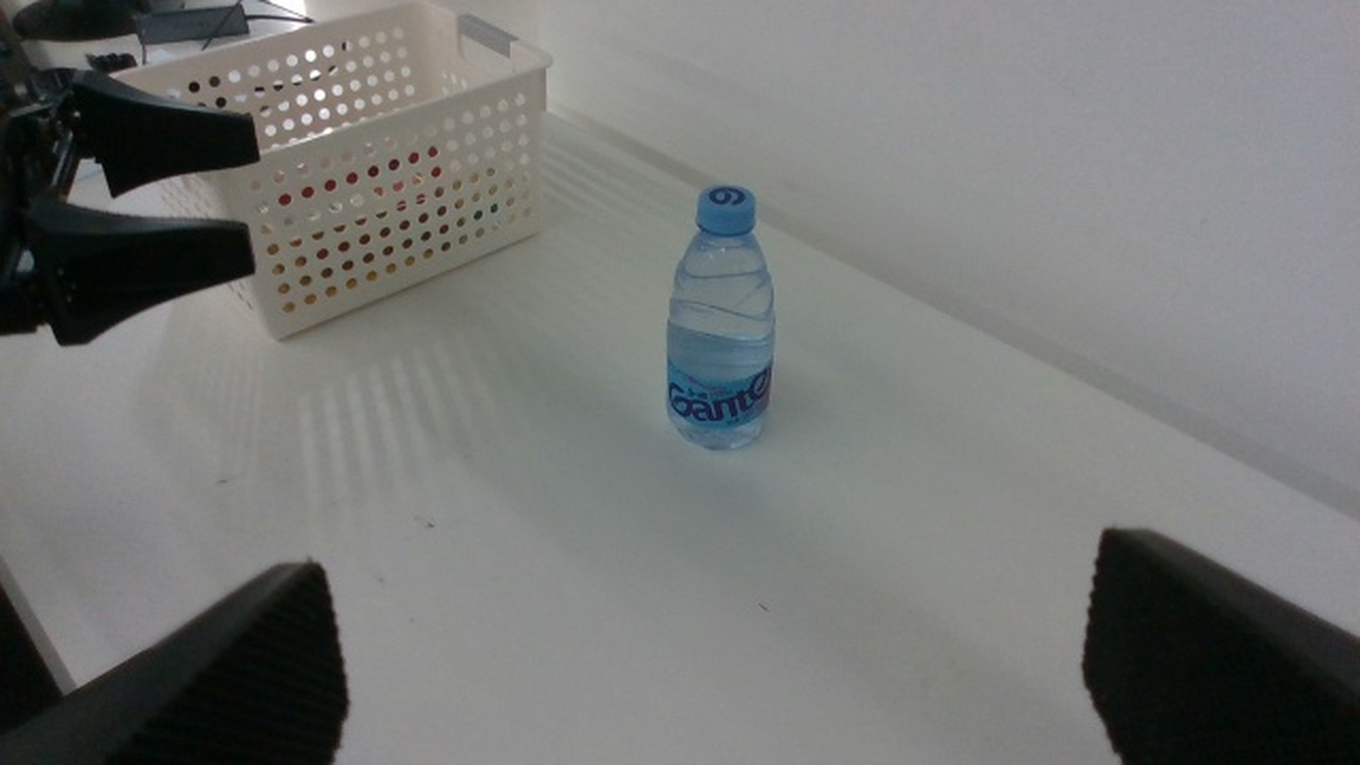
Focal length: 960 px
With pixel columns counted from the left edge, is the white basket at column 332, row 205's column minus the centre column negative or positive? negative
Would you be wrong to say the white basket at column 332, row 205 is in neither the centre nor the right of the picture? no
